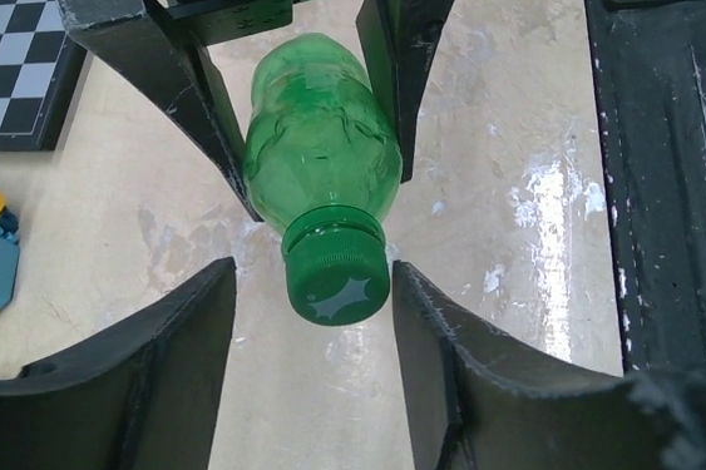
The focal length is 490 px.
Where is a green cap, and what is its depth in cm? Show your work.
Location: (332, 247)
Edges: (329, 207), (343, 324)
Size in pixels = √((343 − 329)² + (324 − 207)²) = 118 px
Actual size ≈ 3.5 cm
Distance = focal length × actual size / size in pixels = 490 × 3.5 / 118 = 14.5 cm
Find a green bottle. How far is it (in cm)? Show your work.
Location: (324, 162)
Edges: (255, 207), (399, 151)
Size in pixels = √((399 − 255)² + (207 − 151)²) = 155 px
Actual size ≈ 5.6 cm
Distance = focal length × actual size / size in pixels = 490 × 5.6 / 155 = 17.7 cm
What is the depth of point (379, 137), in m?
0.176
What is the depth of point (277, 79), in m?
0.202
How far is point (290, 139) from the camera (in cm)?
17.0
